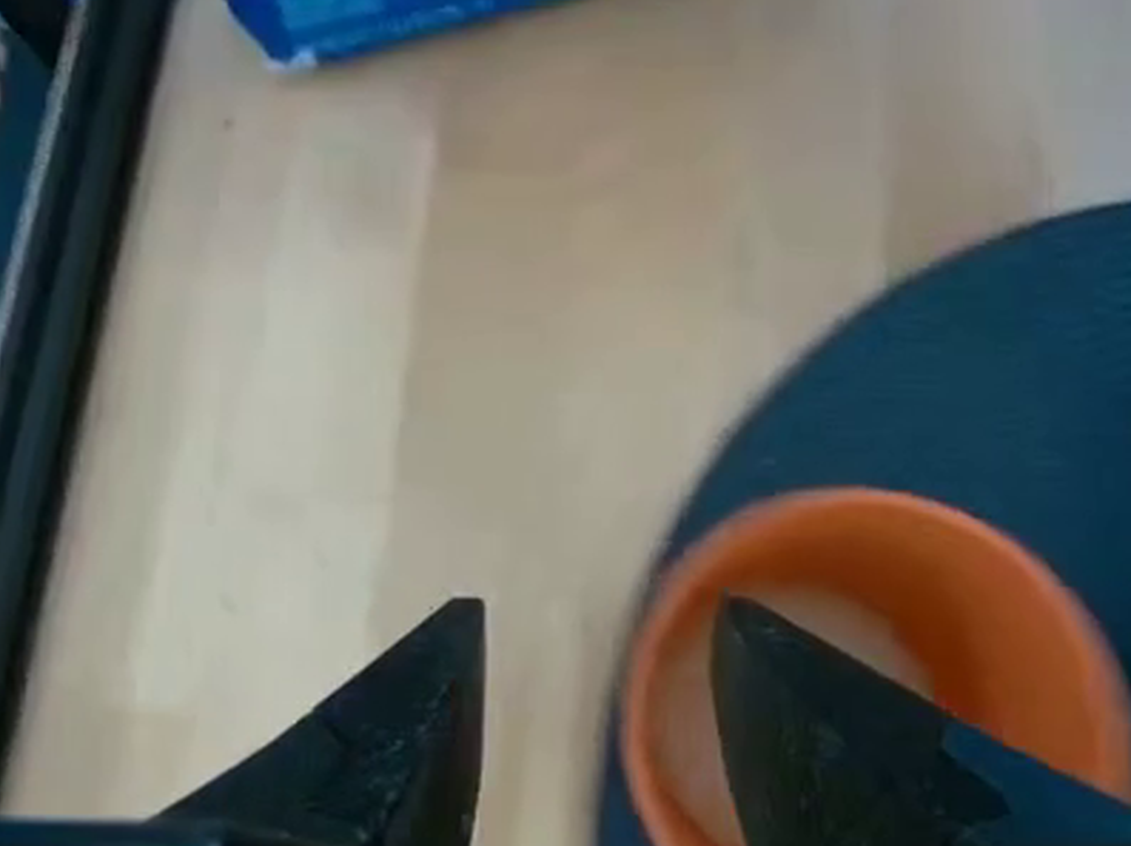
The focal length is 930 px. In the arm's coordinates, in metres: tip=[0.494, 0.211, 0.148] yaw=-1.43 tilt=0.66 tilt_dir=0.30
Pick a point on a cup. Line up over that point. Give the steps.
Cup: pixel (1021, 639)
Where the gripper would land: (614, 703)
Offset right in the picture ~ 0.083 m
Offset up in the picture ~ 0.008 m
Picture right, in the arm's axes = (cos(yaw), sin(yaw)) = (cos(-1.43), sin(-1.43)) = (0.140, -0.990)
Picture up, in the arm's axes = (-sin(yaw), cos(yaw)) = (0.990, 0.140)
Move = offset right * picture right + offset up * picture up = 0.083 * (0.140, -0.990) + 0.008 * (0.990, 0.140) = (0.020, -0.081) m
New position = tip + move = (0.494, 0.211) + (0.020, -0.081) = (0.514, 0.130) m
Distance to move = sqrt(0.020**2 + (-0.081)**2) = 0.083 m
Lined up before the move (within 0.02 m)? 0.083 >= 0.02, so no
